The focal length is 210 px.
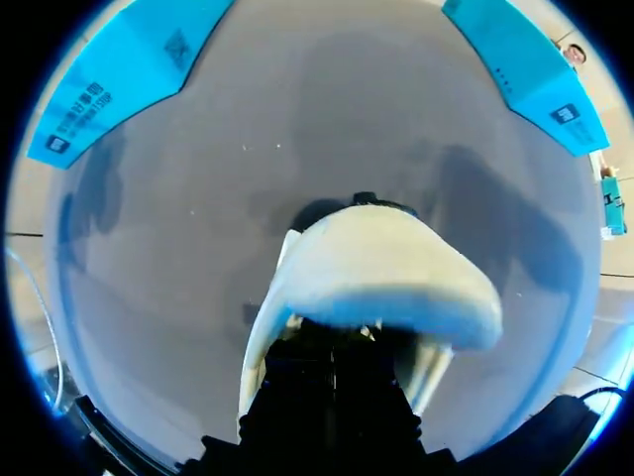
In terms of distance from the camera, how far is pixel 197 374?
13.6cm

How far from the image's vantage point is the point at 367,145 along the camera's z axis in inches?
5.76

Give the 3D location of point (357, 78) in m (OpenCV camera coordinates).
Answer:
(0.023, -0.150, 0.146)

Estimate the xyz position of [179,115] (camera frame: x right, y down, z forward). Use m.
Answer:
(-0.148, -0.125, 0.134)

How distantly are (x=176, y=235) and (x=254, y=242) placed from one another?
0.233 feet

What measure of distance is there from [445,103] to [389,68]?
6.6 centimetres

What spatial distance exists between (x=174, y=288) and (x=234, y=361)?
0.257ft

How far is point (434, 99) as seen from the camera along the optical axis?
152 millimetres

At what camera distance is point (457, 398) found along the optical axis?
0.511ft

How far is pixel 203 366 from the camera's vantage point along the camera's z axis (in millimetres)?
136

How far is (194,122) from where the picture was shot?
135 millimetres

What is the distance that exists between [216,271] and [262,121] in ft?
0.401

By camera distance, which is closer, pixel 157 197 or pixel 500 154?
pixel 157 197

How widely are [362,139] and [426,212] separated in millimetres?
76

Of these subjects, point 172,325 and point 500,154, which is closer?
point 172,325

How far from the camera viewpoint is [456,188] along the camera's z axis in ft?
0.500

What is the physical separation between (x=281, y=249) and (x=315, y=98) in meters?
0.126

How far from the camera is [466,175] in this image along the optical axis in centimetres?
15.4

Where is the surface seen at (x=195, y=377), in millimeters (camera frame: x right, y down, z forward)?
(-128, 126, 135)

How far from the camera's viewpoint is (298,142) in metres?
0.142
